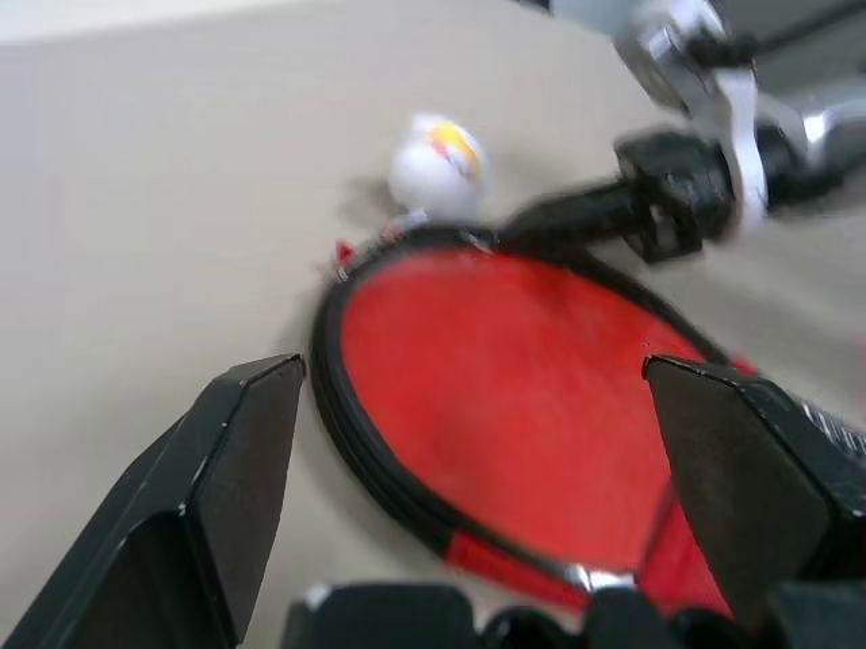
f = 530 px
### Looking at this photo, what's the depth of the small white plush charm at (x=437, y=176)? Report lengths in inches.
10.7 inches

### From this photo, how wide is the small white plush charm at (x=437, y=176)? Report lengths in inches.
2.1 inches

